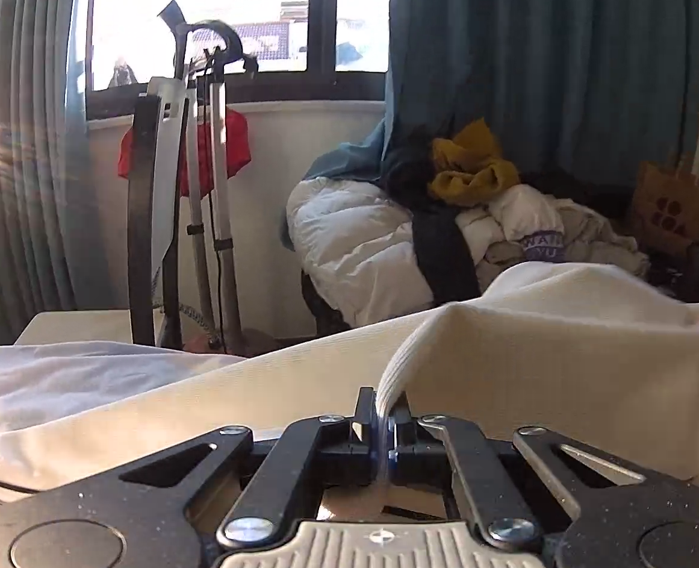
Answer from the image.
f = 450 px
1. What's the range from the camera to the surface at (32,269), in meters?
1.26
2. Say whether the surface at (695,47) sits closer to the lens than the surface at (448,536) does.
No.
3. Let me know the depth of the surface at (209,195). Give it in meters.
1.25
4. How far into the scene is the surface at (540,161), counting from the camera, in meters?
1.41
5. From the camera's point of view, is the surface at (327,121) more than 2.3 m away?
No.
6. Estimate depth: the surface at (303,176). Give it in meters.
1.39
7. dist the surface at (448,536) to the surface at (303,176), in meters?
1.39
